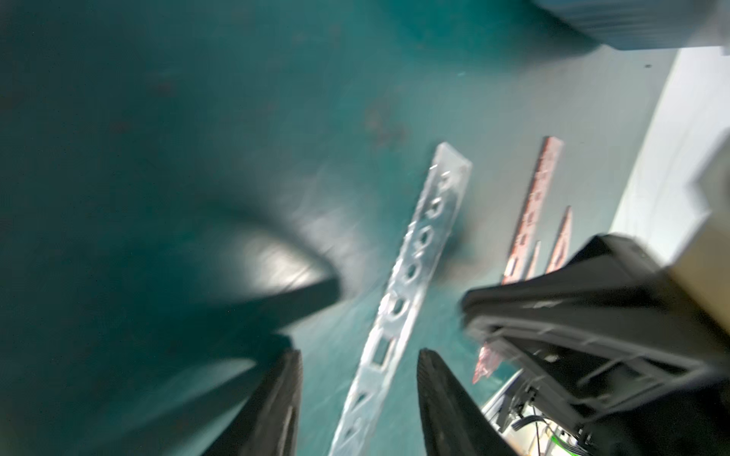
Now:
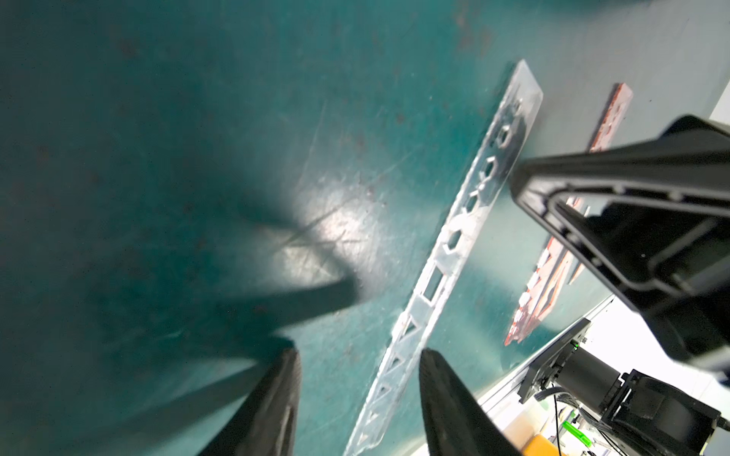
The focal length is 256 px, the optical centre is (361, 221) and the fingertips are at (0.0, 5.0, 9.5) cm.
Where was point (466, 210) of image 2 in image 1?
[407, 277]
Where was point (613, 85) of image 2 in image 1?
[543, 138]
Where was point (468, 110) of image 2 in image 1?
[393, 193]
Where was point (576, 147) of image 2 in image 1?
[516, 195]
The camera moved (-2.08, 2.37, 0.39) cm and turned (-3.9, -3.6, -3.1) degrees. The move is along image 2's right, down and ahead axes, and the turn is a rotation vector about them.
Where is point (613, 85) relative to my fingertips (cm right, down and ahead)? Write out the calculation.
In image 1: (543, 138)
Lens distortion: small
With the camera's turn undone = (543, 138) rotated by (3.9, 3.6, 3.1) degrees = (578, 125)
Parallax in y = 125 − 85 = 40 px
Pixels from centre = 125 − 221 = -96 px
Depth = (focal length × move down − pixels from centre × move ahead) / parallax = (256 × 2.37 − (-96) × 0.39) / 40 = (606.72 − (-37.44)) / 40 = 644.16 / 40 = 16.1 cm
Right of the camera ≈ 16.0 cm
Down from the camera ≈ -8.0 cm
Offset = (right, down, depth) − fingertips = (16.0, -8.0, 16.1) − (0.0, 5.0, 9.5) = (16.0, -13.0, 6.6) cm
Between the fingers? no
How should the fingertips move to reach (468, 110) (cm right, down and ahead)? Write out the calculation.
In image 1: (393, 193)
Lens distortion: small
With the camera's turn undone = (393, 193) rotated by (3.9, 3.6, 3.1) degrees = (412, 177)
Parallax in y = 177 − 110 = 67 px
Pixels from centre = 177 − 221 = -44 px
Depth = (focal length × move down − pixels from centre × move ahead) / parallax = (256 × 2.37 − (-44) × 0.39) / 67 = (606.72 − (-17.16)) / 67 = 623.88 / 67 = 9.3 cm
Right of the camera ≈ 3.9 cm
Down from the camera ≈ -3.8 cm
Offset = (right, down, depth) − fingertips = (3.9, -3.8, 9.3) − (0.0, 5.0, 9.5) = (3.9, -8.8, -0.2) cm
Between the fingers? no
